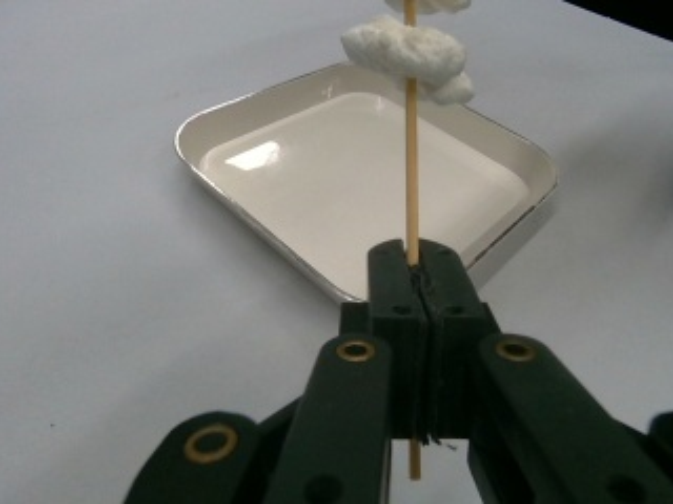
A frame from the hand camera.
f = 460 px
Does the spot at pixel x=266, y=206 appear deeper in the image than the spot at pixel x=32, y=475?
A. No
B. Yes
B. Yes
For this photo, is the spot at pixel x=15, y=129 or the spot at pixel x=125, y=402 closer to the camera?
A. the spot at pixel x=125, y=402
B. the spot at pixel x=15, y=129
A. the spot at pixel x=125, y=402
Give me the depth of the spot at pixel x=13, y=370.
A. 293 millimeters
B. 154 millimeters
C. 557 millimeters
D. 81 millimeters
B. 154 millimeters
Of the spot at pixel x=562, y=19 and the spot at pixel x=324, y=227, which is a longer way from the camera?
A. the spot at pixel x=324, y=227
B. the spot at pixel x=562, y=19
B. the spot at pixel x=562, y=19
